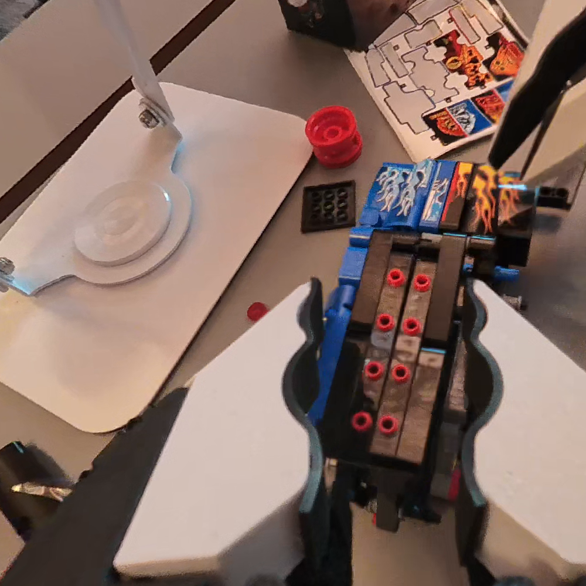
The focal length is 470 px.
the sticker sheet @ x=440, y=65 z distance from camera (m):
0.32
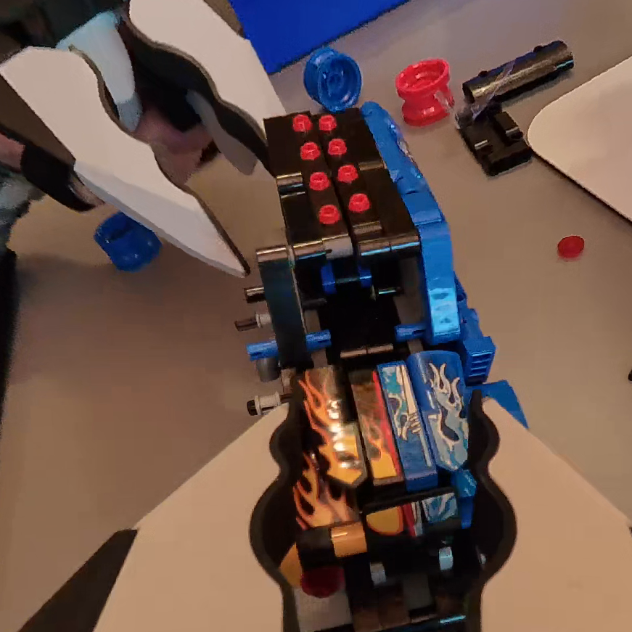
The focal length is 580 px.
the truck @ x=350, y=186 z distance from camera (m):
0.18
